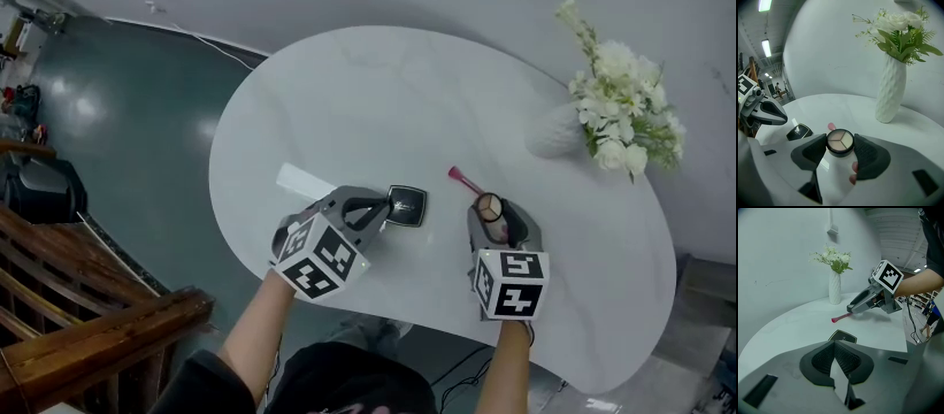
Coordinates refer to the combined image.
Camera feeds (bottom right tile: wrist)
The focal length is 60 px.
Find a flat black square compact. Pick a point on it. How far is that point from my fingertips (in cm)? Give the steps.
Where the fingertips would meet: pixel (836, 338), depth ≈ 11.0 cm
Flat black square compact: pixel (842, 337), depth ≈ 15.2 cm
Forward = object depth − fingertip depth = 15.2 − 11.0 = 4.2 cm
Right of the fingertips ≈ 1.9 cm
Down from the fingertips ≈ 1.8 cm
Distance = √(forward² + right² + down²) = √(4.2² + 1.9² + 1.8²) = 4.9 cm
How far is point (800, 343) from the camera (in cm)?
15.7
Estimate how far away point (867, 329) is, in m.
0.19
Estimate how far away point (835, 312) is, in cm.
29.8
